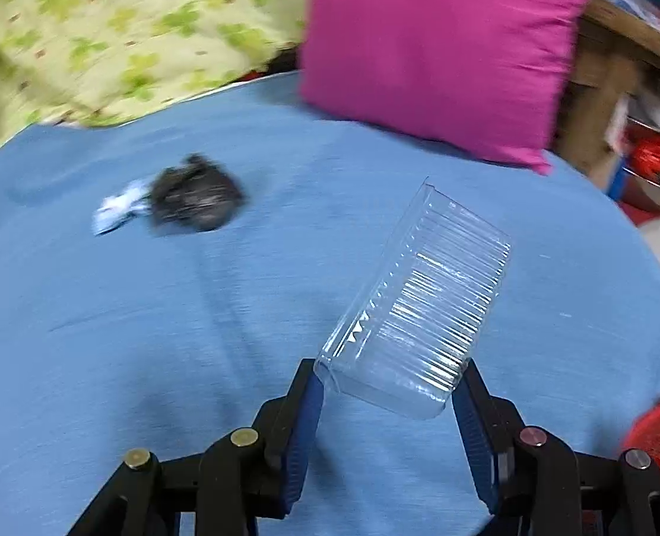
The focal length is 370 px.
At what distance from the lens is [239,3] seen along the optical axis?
699 mm

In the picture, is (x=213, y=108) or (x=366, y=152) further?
(x=213, y=108)

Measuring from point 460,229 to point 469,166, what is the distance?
308 mm

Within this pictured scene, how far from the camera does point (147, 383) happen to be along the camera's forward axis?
0.23 m

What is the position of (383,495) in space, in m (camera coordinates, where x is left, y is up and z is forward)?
(-0.026, -0.129, 0.177)

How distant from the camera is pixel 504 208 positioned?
0.34m

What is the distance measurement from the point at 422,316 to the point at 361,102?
1.286 ft

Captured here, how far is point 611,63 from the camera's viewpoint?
38.3 centimetres

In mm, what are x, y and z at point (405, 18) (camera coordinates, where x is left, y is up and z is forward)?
(-70, 268, 316)

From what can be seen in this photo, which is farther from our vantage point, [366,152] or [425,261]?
[366,152]

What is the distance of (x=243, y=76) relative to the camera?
0.75m

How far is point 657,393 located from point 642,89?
1.06 meters

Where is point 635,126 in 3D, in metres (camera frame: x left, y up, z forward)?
(-0.972, 0.483, 0.808)

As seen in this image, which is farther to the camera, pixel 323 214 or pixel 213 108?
pixel 213 108

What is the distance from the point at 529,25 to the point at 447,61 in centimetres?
9.6

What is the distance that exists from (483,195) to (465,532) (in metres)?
0.31

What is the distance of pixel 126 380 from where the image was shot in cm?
23.7

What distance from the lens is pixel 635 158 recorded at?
84.4 centimetres

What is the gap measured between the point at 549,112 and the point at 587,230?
14.2 centimetres

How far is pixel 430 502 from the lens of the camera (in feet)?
0.56

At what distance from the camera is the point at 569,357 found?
230 mm

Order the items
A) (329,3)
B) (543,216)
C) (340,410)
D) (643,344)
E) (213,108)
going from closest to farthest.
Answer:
(340,410), (643,344), (543,216), (329,3), (213,108)

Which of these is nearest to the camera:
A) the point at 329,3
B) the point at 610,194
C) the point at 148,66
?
the point at 329,3
